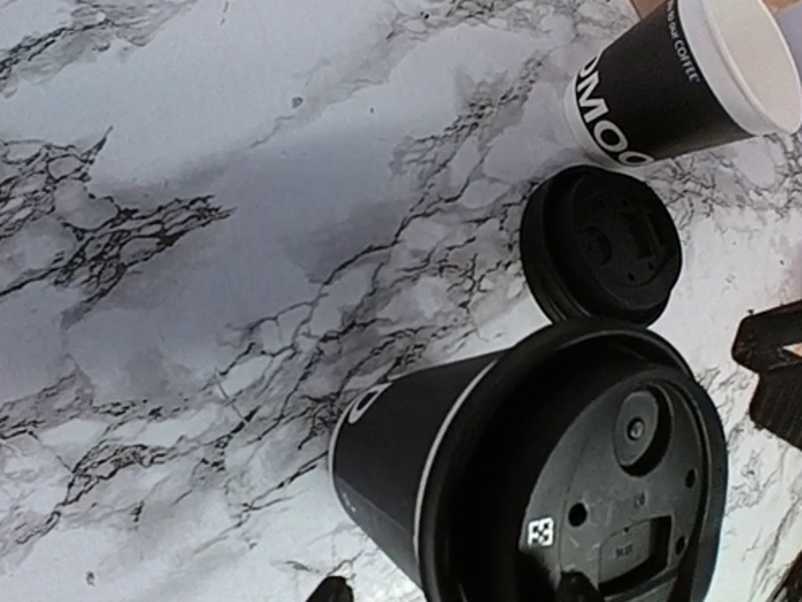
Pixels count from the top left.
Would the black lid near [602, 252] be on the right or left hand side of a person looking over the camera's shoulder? Right
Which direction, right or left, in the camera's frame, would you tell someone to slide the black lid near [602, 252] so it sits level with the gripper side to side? Left
